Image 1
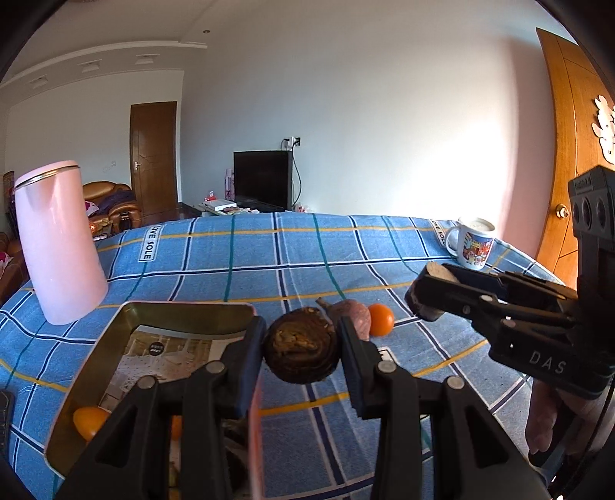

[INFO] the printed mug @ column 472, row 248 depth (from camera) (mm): 390
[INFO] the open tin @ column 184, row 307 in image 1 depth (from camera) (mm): 210
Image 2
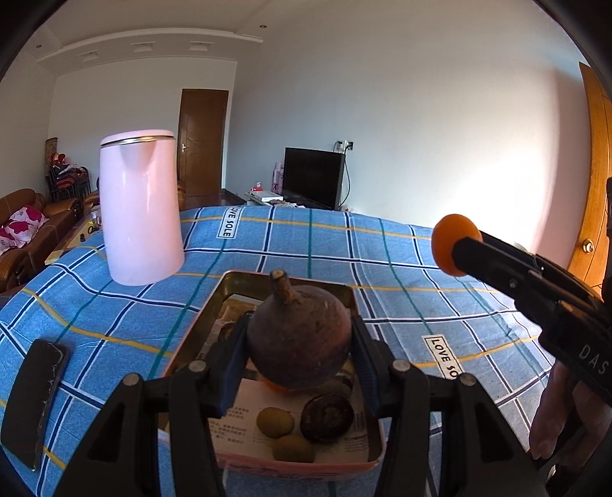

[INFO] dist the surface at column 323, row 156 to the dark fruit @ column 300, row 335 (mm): 1785
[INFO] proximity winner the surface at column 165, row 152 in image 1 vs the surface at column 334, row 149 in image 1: surface at column 334, row 149 in image 1
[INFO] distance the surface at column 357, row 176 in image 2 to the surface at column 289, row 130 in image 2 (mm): 1097
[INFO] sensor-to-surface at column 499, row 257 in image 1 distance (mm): 394
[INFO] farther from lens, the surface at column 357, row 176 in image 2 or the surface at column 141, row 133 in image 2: surface at column 357, row 176 in image 2
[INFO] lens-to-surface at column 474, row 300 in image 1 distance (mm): 104
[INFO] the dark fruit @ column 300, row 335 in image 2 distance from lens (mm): 86
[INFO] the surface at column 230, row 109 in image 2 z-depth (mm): 3554
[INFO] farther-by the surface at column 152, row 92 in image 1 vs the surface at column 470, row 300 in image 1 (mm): 2521
